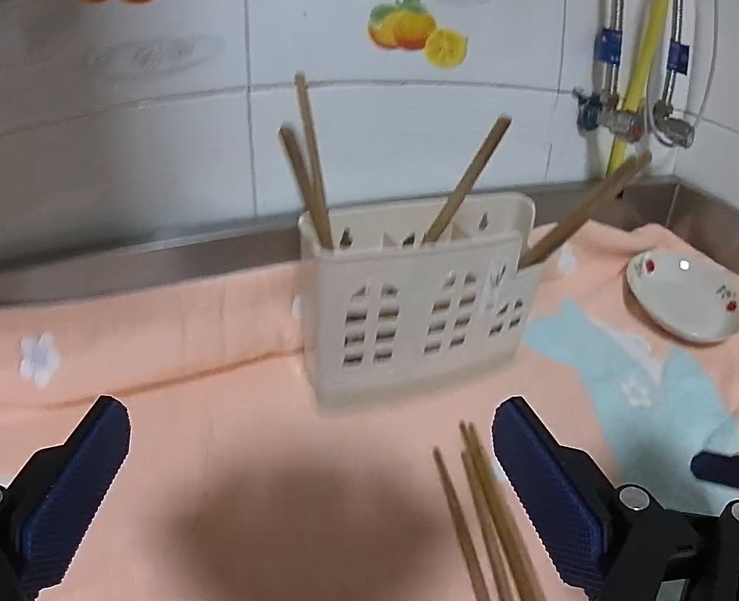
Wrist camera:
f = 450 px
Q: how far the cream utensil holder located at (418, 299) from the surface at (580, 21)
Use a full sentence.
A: Measured in 3D, the distance from the cream utensil holder located at (418, 299) to the surface at (580, 21) is 0.371 m.
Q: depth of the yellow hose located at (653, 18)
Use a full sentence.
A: By my estimate, the yellow hose located at (653, 18) is 0.374 m from the camera.
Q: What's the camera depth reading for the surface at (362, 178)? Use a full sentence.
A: In this image, the depth of the surface at (362, 178) is roughly 0.395 m.
